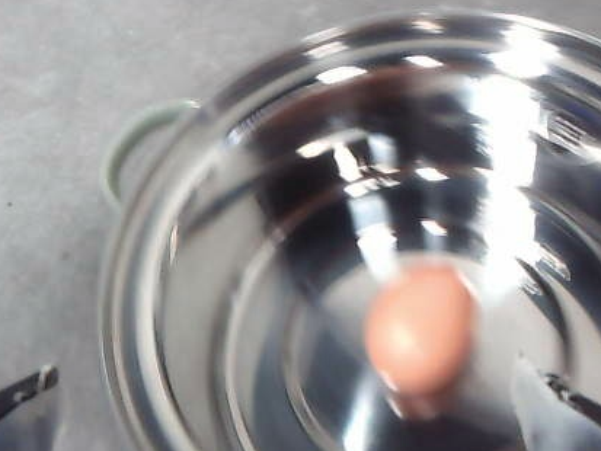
Input: What's the depth to the spot at (588, 298)?
Output: approximately 11.9 inches
Input: How far from the camera would you say the spot at (367, 393) is?
Output: approximately 12.3 inches
Input: Which of the spot at (194, 24) or the spot at (229, 362) is the shorter distance from the camera?
Output: the spot at (229, 362)
Input: The spot at (524, 213) and the egg at (419, 328): which is further from the camera?
Output: the spot at (524, 213)
Input: Looking at this photo, is the spot at (415, 69) or the spot at (26, 152) farther from where the picture was taken?
Output: the spot at (26, 152)
Input: Give the 3D distance separating the egg at (419, 328) and the spot at (26, 152).
Output: approximately 14.0 inches
Input: Give an estimate of the distance between the spot at (524, 213) and the spot at (415, 69).
Output: approximately 3.4 inches
